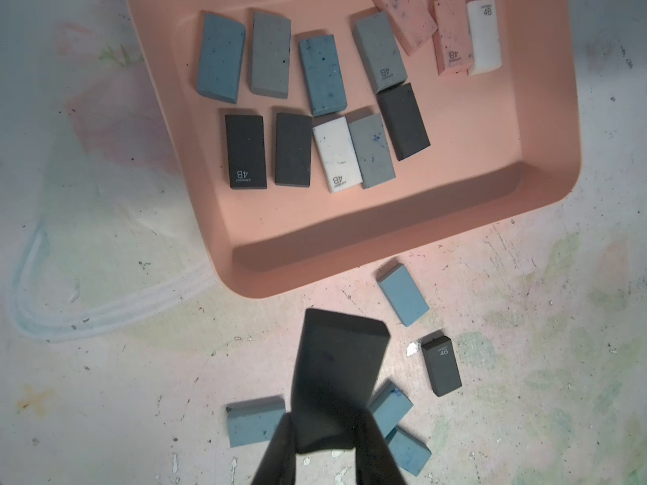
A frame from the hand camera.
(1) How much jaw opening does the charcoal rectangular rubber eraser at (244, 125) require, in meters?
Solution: Maybe 0.025 m.
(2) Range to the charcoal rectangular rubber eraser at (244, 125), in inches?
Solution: About 7.1 in.
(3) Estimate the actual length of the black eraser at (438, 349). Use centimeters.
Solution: Looks like 4.9 cm.
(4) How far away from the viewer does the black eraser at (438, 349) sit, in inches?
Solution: Somewhere near 9.3 in.
